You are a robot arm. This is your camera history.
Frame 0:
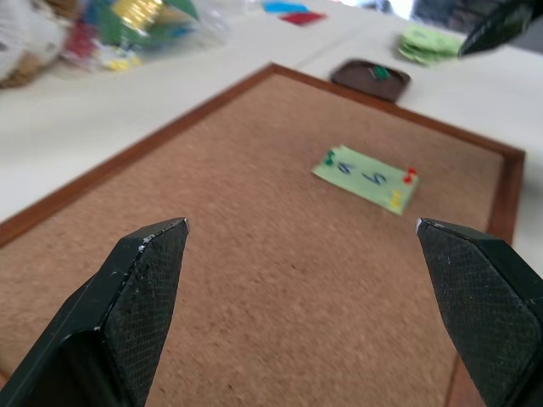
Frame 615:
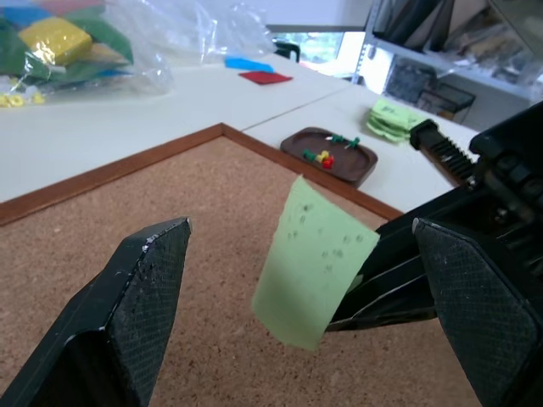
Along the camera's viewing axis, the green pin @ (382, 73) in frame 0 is 405 mm out.
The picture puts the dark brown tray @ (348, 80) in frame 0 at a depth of 387 mm.
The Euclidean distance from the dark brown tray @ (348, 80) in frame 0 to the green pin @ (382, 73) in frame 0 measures 52 mm.
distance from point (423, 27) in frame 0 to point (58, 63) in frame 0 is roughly 536 mm
